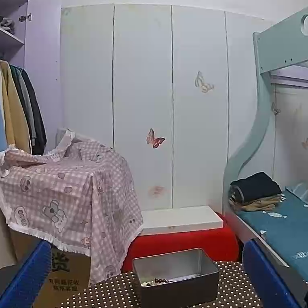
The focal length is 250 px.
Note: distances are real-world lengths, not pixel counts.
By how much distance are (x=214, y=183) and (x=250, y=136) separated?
432 millimetres

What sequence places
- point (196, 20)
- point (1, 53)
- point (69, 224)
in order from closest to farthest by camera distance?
point (69, 224) < point (1, 53) < point (196, 20)

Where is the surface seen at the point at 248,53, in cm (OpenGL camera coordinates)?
(70.1, 75.8, -166.3)

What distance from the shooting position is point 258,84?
5.522ft

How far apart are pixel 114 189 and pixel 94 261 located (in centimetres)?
47.8

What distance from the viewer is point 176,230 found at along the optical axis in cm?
145.9

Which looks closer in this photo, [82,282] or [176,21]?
[82,282]

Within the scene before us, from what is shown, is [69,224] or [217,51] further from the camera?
[217,51]

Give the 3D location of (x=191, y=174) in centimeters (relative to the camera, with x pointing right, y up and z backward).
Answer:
(26.7, -14.5, -175.3)

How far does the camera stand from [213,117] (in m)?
1.710

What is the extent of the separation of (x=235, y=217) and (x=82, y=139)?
3.669ft

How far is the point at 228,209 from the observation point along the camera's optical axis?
169.5 cm

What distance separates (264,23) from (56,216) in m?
1.934

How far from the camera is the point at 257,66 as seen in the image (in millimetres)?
1674

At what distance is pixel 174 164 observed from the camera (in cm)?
173.1

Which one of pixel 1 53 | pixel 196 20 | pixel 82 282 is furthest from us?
pixel 196 20

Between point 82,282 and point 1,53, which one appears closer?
point 82,282

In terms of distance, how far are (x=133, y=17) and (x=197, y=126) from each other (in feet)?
2.950

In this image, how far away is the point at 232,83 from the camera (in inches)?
66.37

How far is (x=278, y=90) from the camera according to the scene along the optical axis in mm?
1712

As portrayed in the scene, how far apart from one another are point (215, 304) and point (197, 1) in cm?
186.8

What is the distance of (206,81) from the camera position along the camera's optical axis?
1.670 m

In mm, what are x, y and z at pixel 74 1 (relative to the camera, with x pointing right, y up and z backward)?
(-561, 1118, -1500)
